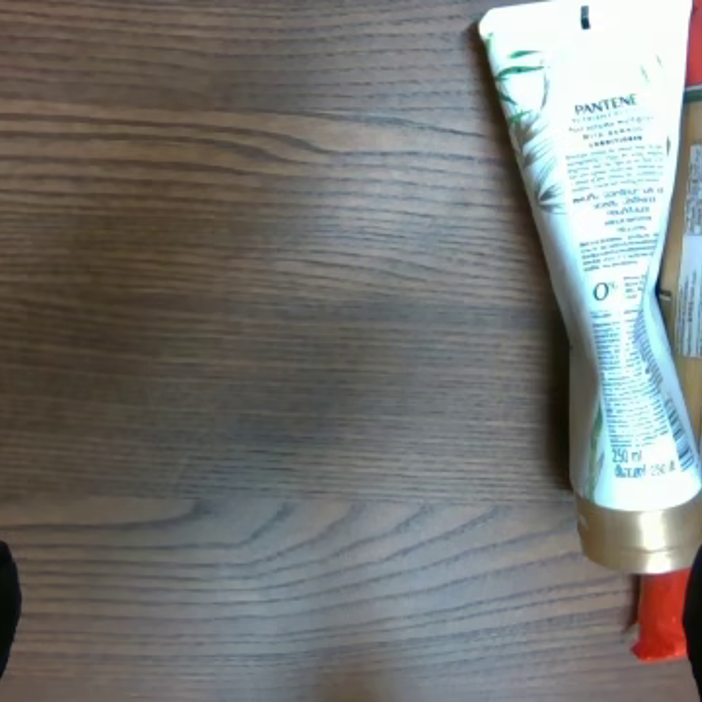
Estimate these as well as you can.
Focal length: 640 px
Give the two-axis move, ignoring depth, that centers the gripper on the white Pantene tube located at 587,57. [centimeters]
Right by 8.6 centimetres, then up by 6.8 centimetres

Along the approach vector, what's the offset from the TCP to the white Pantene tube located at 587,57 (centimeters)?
~17.3 centimetres

